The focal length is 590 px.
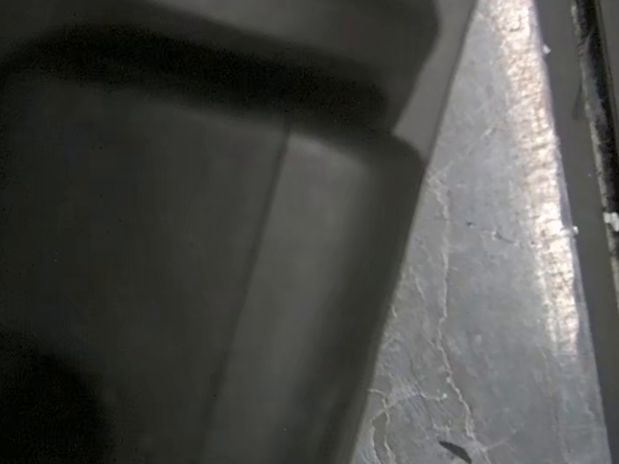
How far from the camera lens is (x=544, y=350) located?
0.29 m

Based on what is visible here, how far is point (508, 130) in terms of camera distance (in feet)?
0.86

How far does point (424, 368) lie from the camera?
0.947 ft

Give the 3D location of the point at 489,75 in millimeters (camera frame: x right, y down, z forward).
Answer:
(67, -59, 255)

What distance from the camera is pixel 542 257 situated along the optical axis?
278mm

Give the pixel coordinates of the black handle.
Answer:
(124,255)

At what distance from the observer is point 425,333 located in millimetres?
284

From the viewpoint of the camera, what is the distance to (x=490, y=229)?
0.896 ft

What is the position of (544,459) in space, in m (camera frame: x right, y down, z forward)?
(0.093, 0.088, 0.304)

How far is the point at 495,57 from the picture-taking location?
0.830 feet

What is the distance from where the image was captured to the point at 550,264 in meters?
0.28
